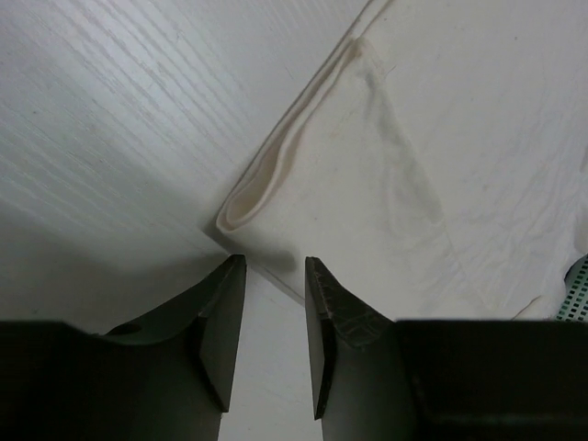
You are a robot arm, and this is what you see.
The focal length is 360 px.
Between the spot at pixel x=64, y=78 and the white t-shirt at x=413, y=165, the distance is 18.6 cm.
The white t-shirt at x=413, y=165 is at a depth of 22.1 cm.
The camera is separated from the spot at pixel x=64, y=78 by 9.8 cm.
The spot at pixel x=561, y=170 has a depth from the camera of 42.8 cm.
